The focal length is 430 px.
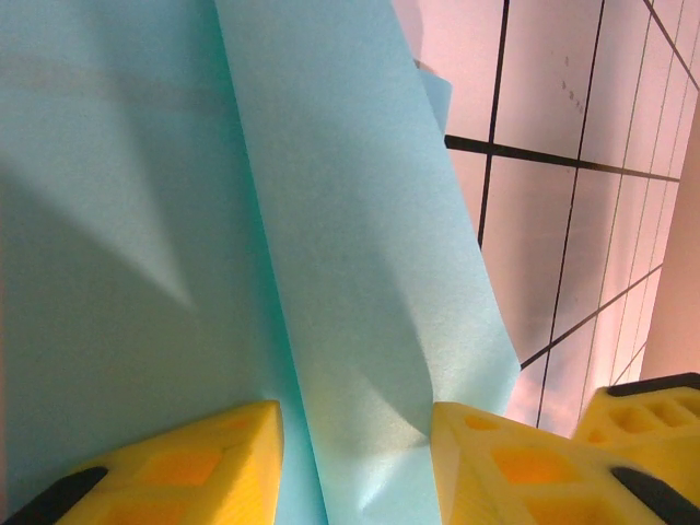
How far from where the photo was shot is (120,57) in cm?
6.3

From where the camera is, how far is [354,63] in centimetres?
8.3

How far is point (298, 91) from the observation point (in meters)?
0.080

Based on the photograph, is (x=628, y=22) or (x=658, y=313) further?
(x=658, y=313)

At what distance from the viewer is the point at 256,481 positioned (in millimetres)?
71

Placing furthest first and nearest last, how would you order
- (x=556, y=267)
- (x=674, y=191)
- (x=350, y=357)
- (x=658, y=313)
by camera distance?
(x=658, y=313) → (x=674, y=191) → (x=556, y=267) → (x=350, y=357)

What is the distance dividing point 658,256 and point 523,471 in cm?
52.8

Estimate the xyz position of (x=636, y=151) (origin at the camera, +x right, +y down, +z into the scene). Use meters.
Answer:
(0.210, -0.083, 0.312)

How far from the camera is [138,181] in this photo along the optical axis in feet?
0.221

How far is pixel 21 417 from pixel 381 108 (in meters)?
0.080

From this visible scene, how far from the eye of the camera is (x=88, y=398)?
0.068 meters

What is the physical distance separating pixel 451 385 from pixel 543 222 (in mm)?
125

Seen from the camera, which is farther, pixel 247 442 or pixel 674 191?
pixel 674 191

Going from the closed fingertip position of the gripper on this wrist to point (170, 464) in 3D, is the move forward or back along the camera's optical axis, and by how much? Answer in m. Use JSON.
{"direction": "back", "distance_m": 0.024}

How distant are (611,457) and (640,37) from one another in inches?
11.63

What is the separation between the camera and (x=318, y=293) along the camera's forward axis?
88mm

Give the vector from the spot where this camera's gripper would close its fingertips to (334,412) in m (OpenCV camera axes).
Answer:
(-0.004, -0.002, 0.001)

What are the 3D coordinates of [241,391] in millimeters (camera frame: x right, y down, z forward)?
(-22, 26, 90)

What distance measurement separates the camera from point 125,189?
66 mm

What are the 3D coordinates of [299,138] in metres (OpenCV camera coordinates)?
(-0.009, -0.024, 0.081)

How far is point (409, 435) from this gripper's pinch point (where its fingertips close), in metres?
0.017

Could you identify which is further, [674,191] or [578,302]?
[674,191]

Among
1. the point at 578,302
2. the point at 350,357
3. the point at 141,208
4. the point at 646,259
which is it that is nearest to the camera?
the point at 141,208

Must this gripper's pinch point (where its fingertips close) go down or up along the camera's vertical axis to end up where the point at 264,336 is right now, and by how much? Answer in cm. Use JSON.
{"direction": "up", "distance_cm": 1.9}

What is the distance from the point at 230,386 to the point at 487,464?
0.051 meters

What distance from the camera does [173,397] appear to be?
79 mm

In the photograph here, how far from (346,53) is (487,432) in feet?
0.243
